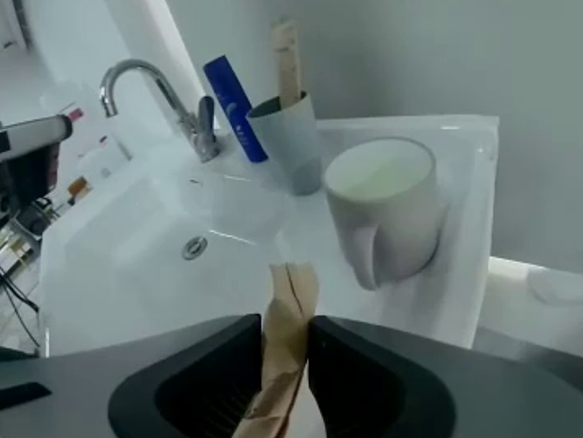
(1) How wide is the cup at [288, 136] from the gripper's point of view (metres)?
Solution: My estimate is 0.065 meters.
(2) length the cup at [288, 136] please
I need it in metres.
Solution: Best guess, 0.131 meters.
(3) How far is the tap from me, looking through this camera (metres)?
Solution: About 0.475 meters.
